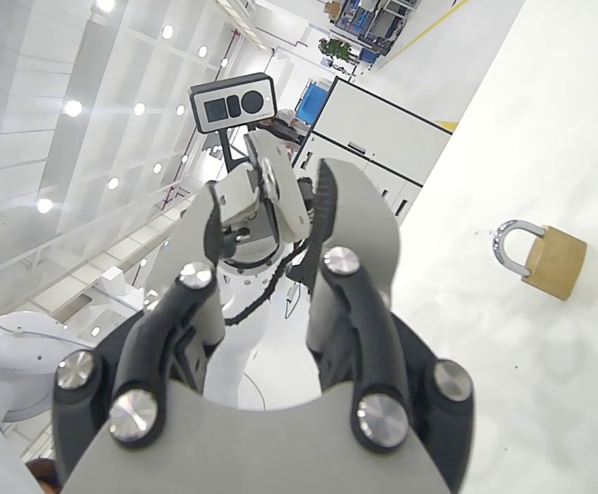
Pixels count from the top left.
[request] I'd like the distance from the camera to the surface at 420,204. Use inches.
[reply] 22.6
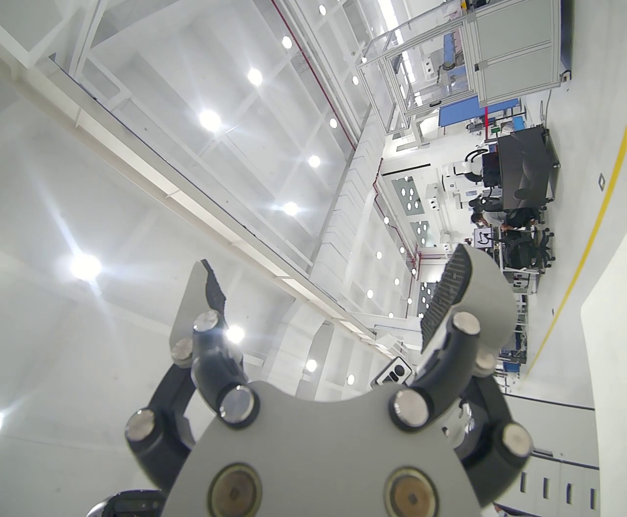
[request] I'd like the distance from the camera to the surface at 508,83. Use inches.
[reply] 87.4
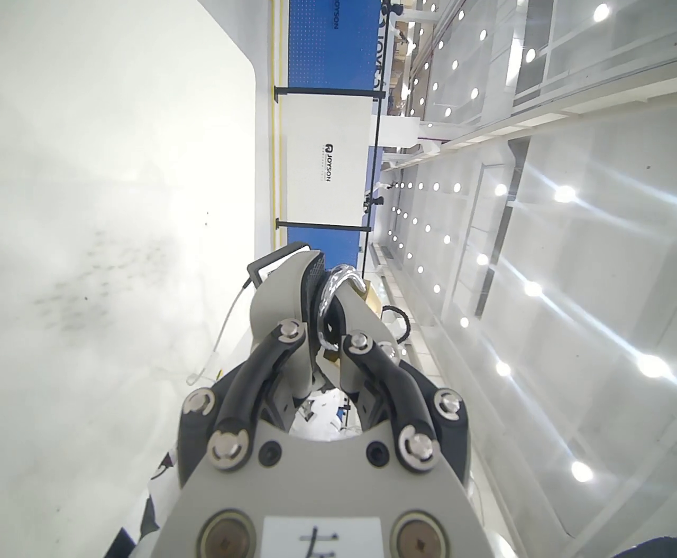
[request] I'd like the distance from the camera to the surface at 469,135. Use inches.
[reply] 291.2
